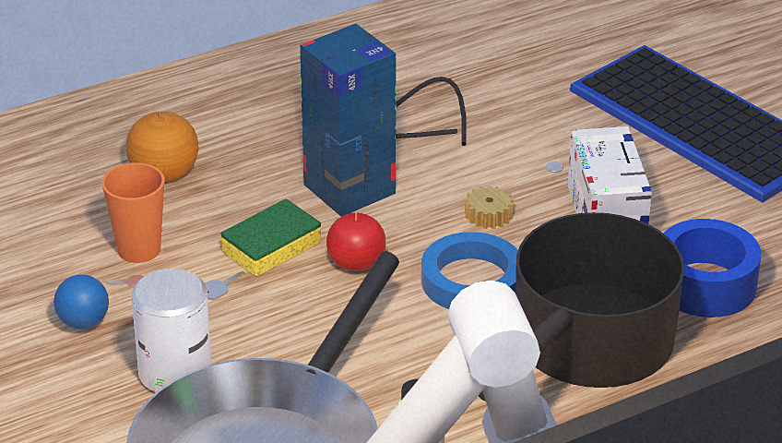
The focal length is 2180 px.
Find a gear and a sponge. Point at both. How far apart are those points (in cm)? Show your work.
Gear: pixel (489, 207), depth ≈ 240.6 cm
Sponge: pixel (271, 237), depth ≈ 234.9 cm
Difference in the image plane ≈ 23.9 cm
Depth difference = 240.6 - 234.9 = 5.7 cm
Straight-line distance = √(difference in the image plane² + depth difference²) = √(23.9² + 5.7²) = 24.6 cm
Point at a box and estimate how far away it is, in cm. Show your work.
Position in the image: (349, 118)
Opposite edges: (347, 27), (352, 211)
Apparent span = √((352 - 347)² + (211 - 27)²) = 184 px
Actual span ≈ 20.7 cm
Depth = focal length × actual span / apparent span = 2180 × 20.7 / 184 = 245.2 cm
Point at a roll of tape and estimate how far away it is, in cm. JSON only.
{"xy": [464, 250], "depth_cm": 235.7}
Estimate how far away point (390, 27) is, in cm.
273.9
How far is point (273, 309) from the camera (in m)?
2.296
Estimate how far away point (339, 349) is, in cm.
217.7
